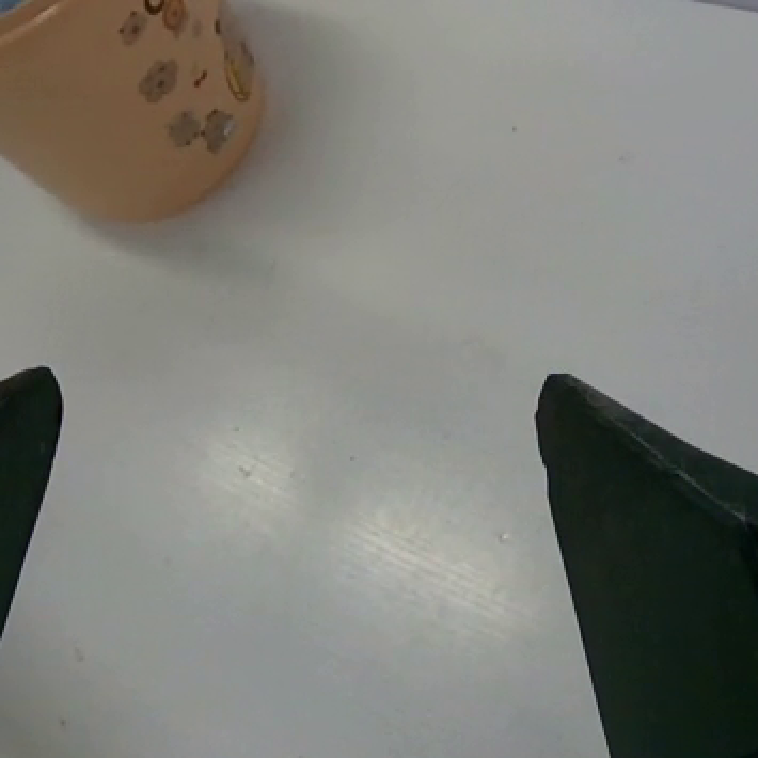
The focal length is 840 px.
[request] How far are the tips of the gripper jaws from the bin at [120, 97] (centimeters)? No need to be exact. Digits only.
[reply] 44
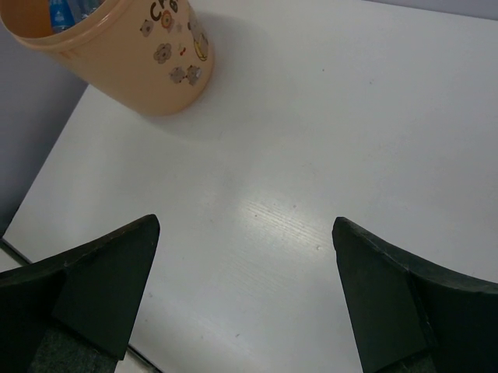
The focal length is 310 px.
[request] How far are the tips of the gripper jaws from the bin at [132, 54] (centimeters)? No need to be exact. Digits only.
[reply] 37
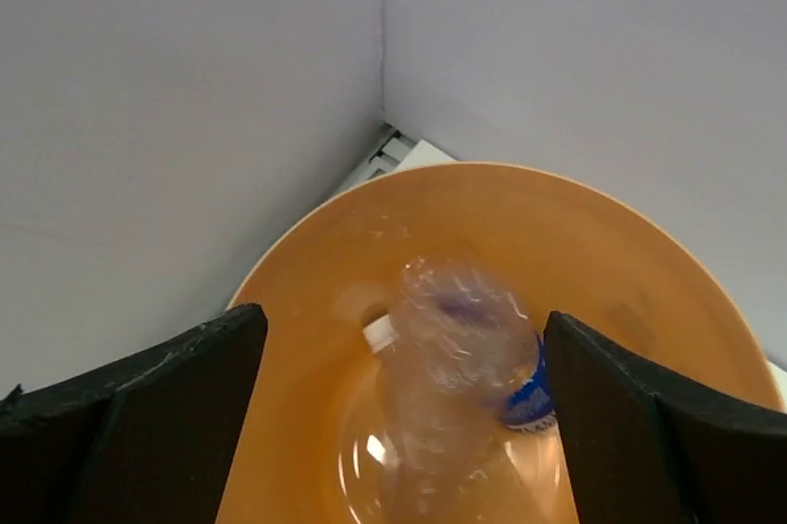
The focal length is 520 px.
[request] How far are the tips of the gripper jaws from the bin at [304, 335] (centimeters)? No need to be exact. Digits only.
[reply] 15
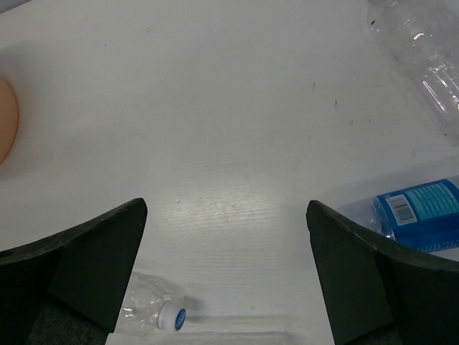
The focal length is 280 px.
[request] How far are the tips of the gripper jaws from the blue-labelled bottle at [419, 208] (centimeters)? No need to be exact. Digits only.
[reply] 20
